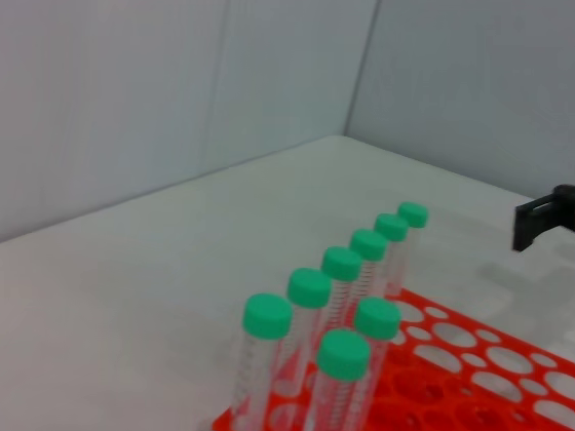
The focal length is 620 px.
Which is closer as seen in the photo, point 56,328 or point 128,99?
point 56,328

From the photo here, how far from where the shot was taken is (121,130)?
0.572 metres

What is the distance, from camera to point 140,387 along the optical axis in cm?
37.9

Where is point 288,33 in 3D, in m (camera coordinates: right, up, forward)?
(0.001, 0.216, 0.745)

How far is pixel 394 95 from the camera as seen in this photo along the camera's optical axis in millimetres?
955

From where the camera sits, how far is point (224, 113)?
0.699 meters

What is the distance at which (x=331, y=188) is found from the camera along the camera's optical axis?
0.766 meters

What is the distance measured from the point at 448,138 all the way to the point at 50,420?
737 mm

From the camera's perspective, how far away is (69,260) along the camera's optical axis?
1.617ft

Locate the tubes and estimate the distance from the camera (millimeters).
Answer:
(344, 354), 245 millimeters

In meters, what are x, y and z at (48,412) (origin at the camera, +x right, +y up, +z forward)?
(-0.131, -0.109, 0.347)

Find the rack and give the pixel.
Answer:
[480, 381]

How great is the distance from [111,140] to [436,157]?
0.550 metres

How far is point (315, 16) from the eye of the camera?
0.783 metres

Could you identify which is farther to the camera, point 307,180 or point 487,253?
point 307,180

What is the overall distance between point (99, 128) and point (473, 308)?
0.366 metres

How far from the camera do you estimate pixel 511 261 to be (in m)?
0.676

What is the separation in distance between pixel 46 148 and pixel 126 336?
18.1 centimetres

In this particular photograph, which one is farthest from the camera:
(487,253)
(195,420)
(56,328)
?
(487,253)
